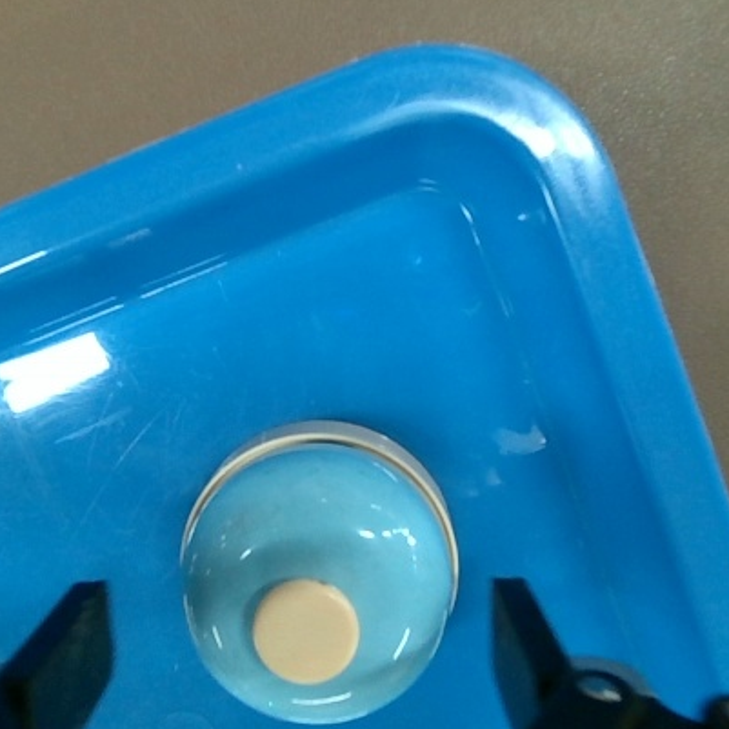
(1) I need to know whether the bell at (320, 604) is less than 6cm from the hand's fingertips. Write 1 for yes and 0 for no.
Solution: 1
